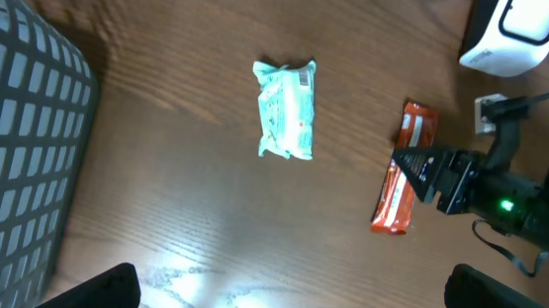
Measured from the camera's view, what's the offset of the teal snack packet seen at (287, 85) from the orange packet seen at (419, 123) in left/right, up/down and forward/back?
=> 18.2 cm to the left, 3.8 cm up and 5.8 cm back
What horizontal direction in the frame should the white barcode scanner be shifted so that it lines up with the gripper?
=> left
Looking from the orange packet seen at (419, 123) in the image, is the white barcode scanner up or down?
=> up
